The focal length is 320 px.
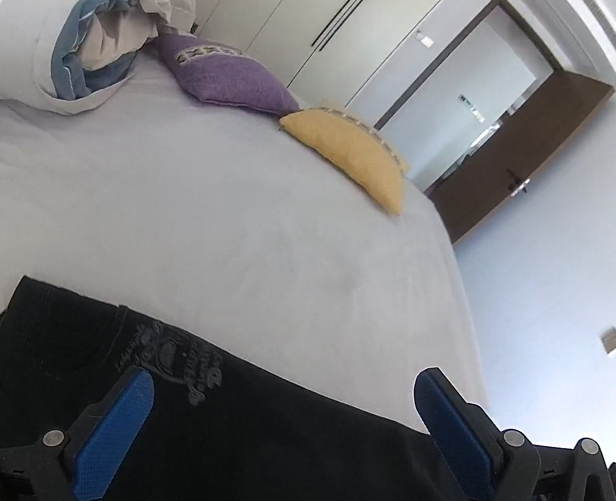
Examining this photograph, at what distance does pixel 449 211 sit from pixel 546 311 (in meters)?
1.230

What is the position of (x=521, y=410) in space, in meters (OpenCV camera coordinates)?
(1.030, 0.714, 1.124)

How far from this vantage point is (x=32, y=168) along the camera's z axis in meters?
0.319

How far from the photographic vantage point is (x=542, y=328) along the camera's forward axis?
1.275 metres

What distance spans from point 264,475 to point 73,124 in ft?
1.981

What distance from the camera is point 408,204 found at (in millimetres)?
1238

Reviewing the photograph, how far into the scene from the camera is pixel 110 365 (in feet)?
0.799

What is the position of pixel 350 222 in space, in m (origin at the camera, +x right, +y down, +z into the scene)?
(0.106, -0.070, 0.797)

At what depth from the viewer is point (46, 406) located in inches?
7.06

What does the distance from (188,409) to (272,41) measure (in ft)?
7.217

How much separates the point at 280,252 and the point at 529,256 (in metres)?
1.715

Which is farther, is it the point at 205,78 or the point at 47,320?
the point at 205,78

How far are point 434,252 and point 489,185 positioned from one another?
1.447 meters

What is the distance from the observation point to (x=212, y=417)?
0.276m

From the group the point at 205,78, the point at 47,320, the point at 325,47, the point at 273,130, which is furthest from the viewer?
the point at 325,47

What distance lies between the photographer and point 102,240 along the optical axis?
0.340m

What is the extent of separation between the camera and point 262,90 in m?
0.830

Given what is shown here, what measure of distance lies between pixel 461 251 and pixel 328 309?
194.4cm

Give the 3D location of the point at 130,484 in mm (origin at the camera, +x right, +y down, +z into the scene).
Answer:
(-151, 198, 188)

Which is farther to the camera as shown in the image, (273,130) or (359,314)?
(273,130)

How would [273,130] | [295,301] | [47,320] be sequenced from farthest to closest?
[273,130] > [295,301] > [47,320]

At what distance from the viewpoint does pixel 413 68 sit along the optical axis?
223.8 cm

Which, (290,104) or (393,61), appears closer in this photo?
(290,104)
